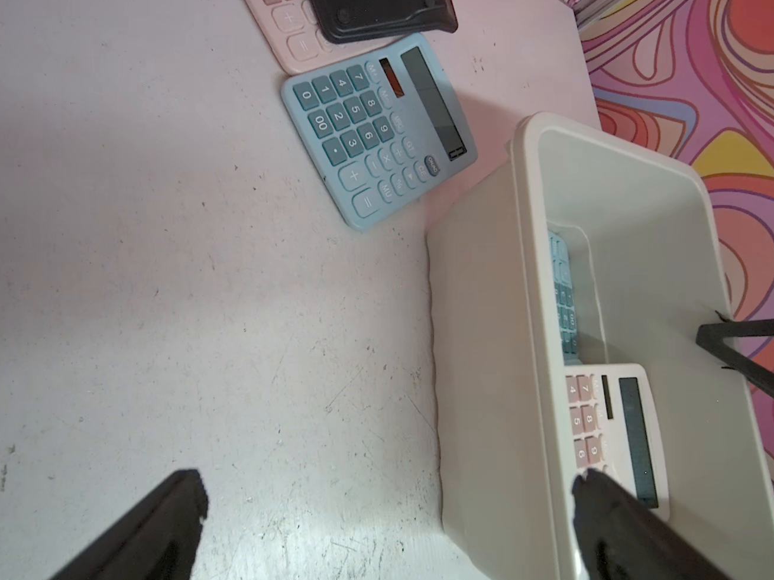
1. Where's the blue calculator at 377,114 relative to you, gripper frame, all three ways? Roughly is fine. Don't use digits.
left: one centimetre / up: five centimetres / forward: twenty-nine centimetres
2. How far does the TCP still need to travel forward to reach the level of the storage box at 625,203? Roughly is fine. Don't use digits.
twenty-nine centimetres
3. Figure out whether the storage box at 625,203 lies left or right of the hand.
right
